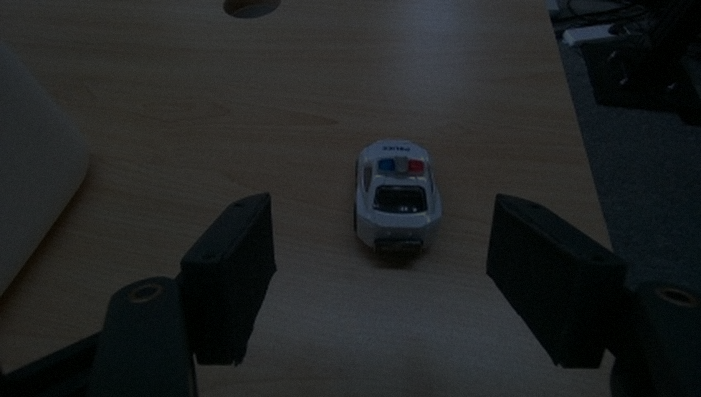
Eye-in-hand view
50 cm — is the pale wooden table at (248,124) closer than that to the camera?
yep
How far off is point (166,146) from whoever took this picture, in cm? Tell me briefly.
Somewhere near 22.3 cm.
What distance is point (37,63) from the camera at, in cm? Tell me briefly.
Maybe 27.1 cm.
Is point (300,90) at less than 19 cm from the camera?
nope
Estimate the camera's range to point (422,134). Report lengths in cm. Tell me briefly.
22.4 cm.
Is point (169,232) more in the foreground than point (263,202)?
nope
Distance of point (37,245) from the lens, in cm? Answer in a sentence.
It's roughly 17.5 cm from the lens.
